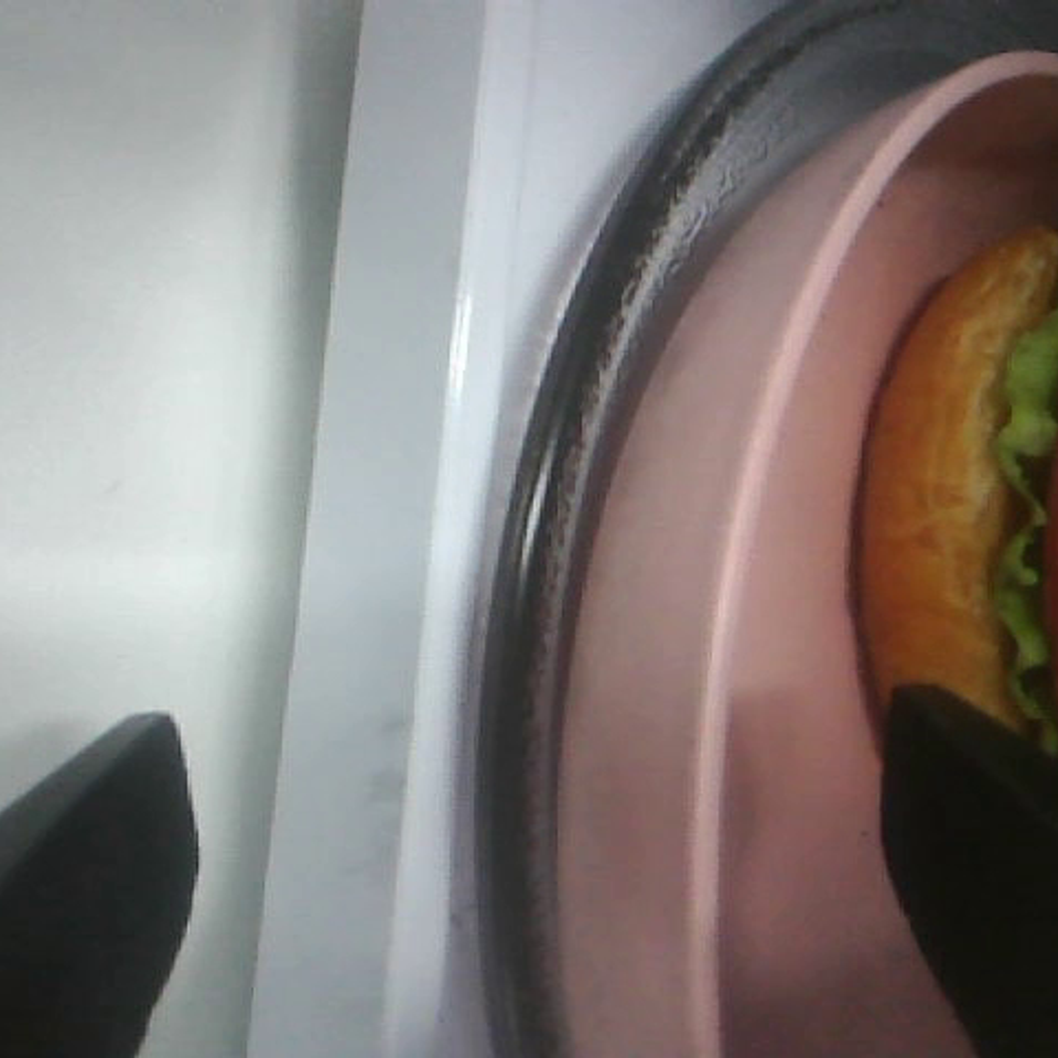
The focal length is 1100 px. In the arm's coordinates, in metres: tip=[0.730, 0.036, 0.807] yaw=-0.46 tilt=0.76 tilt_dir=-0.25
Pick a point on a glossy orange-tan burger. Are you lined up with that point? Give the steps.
Glossy orange-tan burger: pixel (1050, 483)
Going straight down, the gripper lands at: (526, 775)
Gap right in the picture: about 0.083 m
Gap up in the picture: about 0.024 m
Picture right, in the arm's axes = (cos(yaw), sin(yaw)) = (cos(-0.46), sin(-0.46)) = (0.896, -0.444)
Picture up, in the arm's axes = (-sin(yaw), cos(yaw)) = (0.444, 0.896)
Move = gap right * picture right + gap up * picture up = 0.083 * (0.896, -0.444) + 0.024 * (0.444, 0.896) = (0.085, -0.015) m
Target = tip + move = (0.730, 0.036) + (0.085, -0.015) = (0.815, 0.021) m
Distance to move = sqrt(0.085^2 + (-0.015)^2) = 0.086 m
Lined up (within 0.02 m)? 0.086 >= 0.02, so no
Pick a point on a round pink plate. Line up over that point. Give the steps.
Round pink plate: pixel (699, 662)
Going straight down, the gripper lands at: (526, 775)
Gap right in the picture: about 0.002 m
Gap up in the picture: about 0.019 m
Picture right, in the arm's axes = (cos(yaw), sin(yaw)) = (cos(-0.46), sin(-0.46)) = (0.896, -0.444)
Picture up, in the arm's axes = (-sin(yaw), cos(yaw)) = (0.444, 0.896)
Move = gap right * picture right + gap up * picture up = 0.002 * (0.896, -0.444) + 0.019 * (0.444, 0.896) = (0.010, 0.016) m
Target = tip + move = (0.730, 0.036) + (0.010, 0.016) = (0.740, 0.052) m
Distance to move = sqrt(0.010^2 + 0.016^2) = 0.019 m
Already lined up (within 0.02 m)? 0.019 < 0.02, so yes
